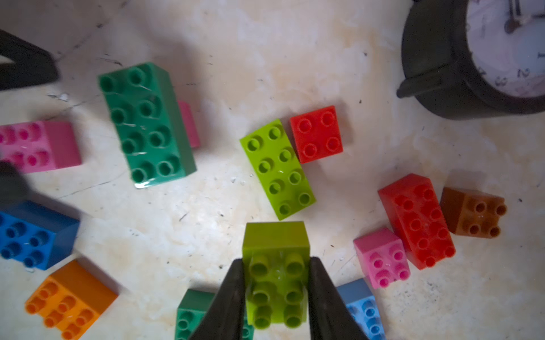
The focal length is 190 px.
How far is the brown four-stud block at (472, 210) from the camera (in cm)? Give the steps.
Actual size ≈ 3.3 cm
Opposite edges: (470, 236), (475, 190)
Size in pixels = sqrt((475 - 470)^2 + (236 - 190)^2) = 46 px
Depth = focal length * actual size / size in pixels = 190 * 3.3 / 46 = 13.6 cm
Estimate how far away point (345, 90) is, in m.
0.149
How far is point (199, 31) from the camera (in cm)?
14.0
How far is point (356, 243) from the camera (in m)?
0.163
